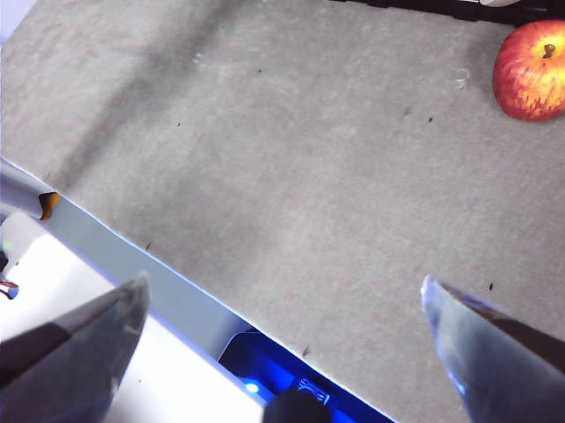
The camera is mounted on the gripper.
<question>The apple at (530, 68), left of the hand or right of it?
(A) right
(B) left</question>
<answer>(A) right</answer>
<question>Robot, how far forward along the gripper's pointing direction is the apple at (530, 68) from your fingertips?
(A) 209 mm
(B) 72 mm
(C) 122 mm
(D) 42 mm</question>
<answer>(A) 209 mm</answer>
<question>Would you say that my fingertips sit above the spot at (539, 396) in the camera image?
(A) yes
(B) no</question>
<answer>(A) yes</answer>
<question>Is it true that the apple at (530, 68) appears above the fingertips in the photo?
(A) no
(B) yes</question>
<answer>(B) yes</answer>
